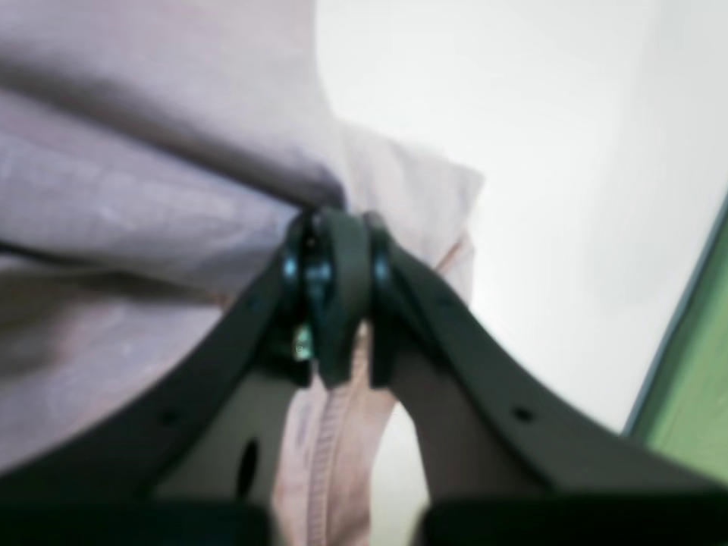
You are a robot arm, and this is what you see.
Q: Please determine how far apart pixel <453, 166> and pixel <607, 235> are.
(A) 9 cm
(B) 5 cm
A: A
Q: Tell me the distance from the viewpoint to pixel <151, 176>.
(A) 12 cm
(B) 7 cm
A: A
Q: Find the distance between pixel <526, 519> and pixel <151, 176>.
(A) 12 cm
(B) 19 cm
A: A
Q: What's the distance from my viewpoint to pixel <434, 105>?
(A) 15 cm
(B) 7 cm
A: A
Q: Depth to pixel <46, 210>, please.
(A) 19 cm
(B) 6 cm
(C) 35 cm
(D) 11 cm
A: D
